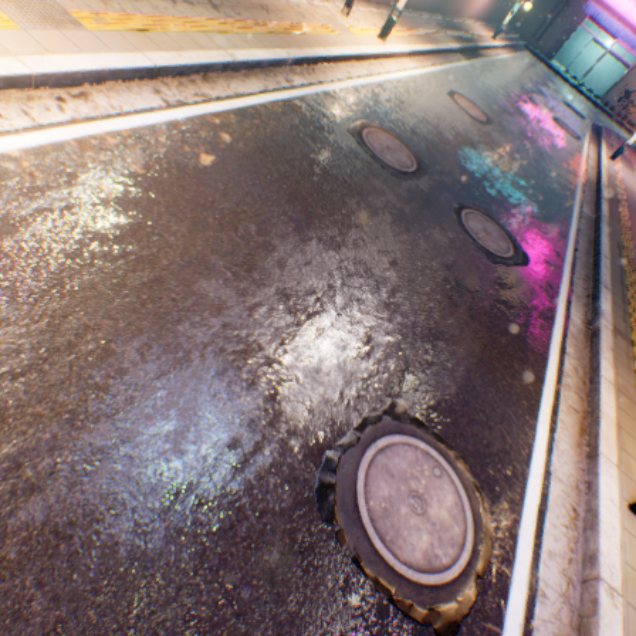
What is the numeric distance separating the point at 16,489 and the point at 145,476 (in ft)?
1.96

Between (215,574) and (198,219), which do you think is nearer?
(215,574)

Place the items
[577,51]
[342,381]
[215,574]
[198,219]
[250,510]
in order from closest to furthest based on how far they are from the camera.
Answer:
[215,574] → [250,510] → [342,381] → [198,219] → [577,51]

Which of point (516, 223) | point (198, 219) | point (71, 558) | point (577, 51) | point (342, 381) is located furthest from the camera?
point (577, 51)

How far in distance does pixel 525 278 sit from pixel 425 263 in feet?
7.08

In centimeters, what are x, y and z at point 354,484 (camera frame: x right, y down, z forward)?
(27, 117, 328)

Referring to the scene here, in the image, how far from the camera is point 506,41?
22996 millimetres

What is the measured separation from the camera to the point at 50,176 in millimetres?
3642

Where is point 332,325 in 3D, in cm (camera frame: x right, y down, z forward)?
(15, 6, 413)

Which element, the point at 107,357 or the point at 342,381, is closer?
the point at 107,357

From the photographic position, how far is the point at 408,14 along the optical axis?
1395 centimetres

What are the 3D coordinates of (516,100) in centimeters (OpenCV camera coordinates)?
(705, -775, 1527)

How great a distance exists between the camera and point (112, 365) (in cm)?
299

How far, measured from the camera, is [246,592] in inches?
102

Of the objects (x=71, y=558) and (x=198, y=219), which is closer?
(x=71, y=558)

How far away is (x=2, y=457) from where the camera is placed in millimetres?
2446

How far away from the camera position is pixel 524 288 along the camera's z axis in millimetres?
6480

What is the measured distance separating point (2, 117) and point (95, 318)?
6.74 feet

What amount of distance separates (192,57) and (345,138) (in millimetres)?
2332

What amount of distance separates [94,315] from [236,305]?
1034mm

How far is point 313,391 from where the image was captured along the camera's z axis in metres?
3.60

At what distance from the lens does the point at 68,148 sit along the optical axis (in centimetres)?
391

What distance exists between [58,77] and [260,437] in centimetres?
370
